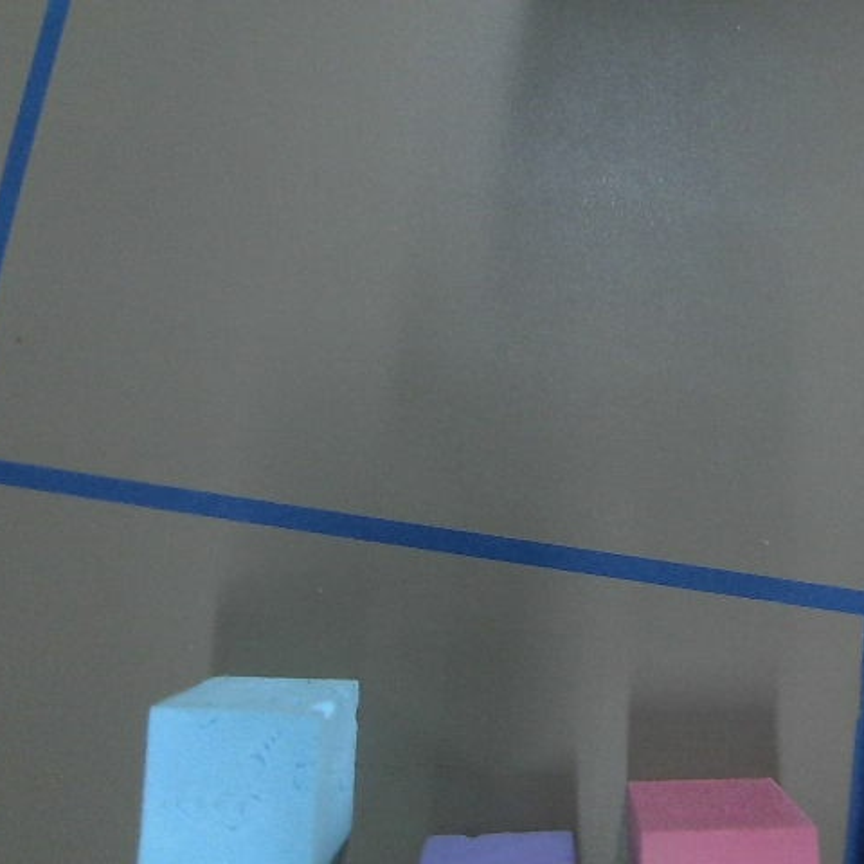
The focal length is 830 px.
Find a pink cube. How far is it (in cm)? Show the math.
Pixel: (683, 819)
Endpoints: (630, 820), (810, 820)
Span in the image = 810 - 630 = 180 px
Physical span ≈ 6.2 cm
Distance from the camera = focal length × physical span / span in the image = 830 × 6.2 / 180 = 28.6 cm
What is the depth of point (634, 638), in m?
0.345
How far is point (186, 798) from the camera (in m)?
0.281
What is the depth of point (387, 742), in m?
0.339
